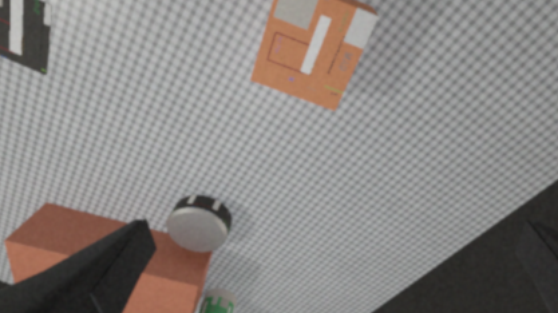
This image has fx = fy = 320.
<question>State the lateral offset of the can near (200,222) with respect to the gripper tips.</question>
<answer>Left: 16.8 centimeters.</answer>
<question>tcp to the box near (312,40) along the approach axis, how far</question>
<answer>22.2 centimeters.</answer>
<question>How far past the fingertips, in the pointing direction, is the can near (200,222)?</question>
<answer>25.4 centimeters.</answer>
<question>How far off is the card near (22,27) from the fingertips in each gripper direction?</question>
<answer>Left: 32.8 centimeters, then up: 1.3 centimeters, then forward: 27.4 centimeters.</answer>
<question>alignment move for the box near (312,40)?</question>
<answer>Left: 1.5 centimeters, then up: 1.2 centimeters.</answer>
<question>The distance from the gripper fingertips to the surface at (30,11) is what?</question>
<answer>41.6 centimeters.</answer>
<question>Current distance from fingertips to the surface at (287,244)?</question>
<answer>43.0 centimeters.</answer>
